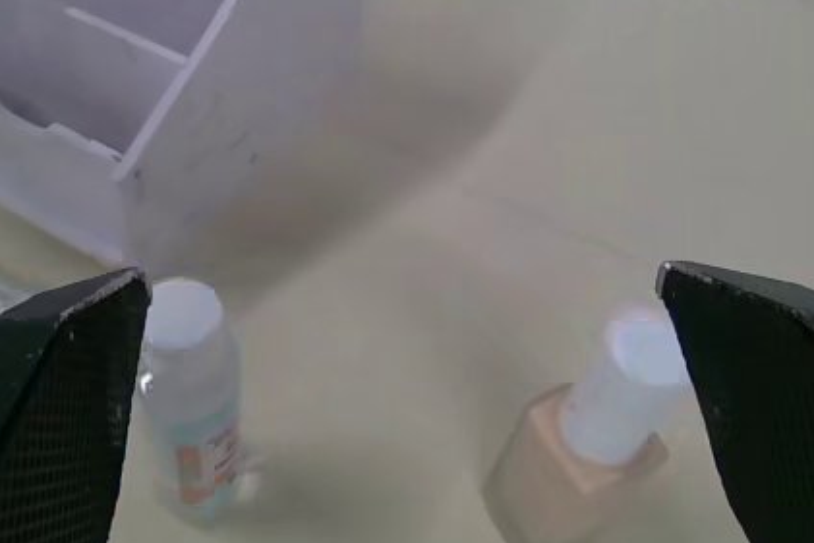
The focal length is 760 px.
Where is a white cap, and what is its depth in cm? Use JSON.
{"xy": [615, 410], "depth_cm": 20.1}
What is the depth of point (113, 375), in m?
0.088
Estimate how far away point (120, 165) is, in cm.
26.8
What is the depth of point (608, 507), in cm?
21.8
